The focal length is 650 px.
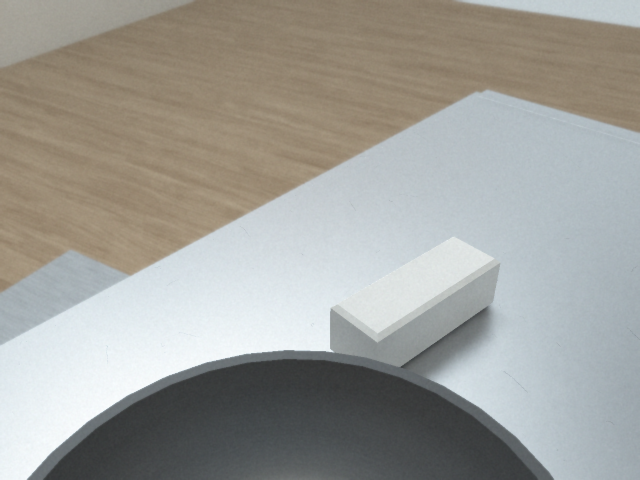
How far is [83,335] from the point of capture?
0.20 meters

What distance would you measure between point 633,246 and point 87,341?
0.19 metres

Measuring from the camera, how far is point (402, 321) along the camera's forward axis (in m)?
0.18

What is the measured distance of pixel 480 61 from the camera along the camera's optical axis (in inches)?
140.30

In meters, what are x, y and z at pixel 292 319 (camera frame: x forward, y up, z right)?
(0.206, -0.025, -0.009)

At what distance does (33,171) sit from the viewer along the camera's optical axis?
254.5cm

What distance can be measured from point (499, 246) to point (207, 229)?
2.02 m

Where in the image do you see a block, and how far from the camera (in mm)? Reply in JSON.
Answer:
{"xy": [415, 304], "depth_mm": 183}

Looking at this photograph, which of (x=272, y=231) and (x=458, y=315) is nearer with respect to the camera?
(x=458, y=315)

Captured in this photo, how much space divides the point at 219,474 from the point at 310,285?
0.272ft

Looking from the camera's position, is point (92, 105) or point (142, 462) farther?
point (92, 105)

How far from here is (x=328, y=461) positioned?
152 millimetres

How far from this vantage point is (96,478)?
0.14m

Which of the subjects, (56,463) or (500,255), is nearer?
(56,463)

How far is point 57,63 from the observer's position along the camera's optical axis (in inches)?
140.24

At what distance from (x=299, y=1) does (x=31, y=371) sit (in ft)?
15.54

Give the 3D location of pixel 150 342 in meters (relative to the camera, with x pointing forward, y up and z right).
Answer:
(0.198, -0.031, -0.052)

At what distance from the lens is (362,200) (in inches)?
10.46
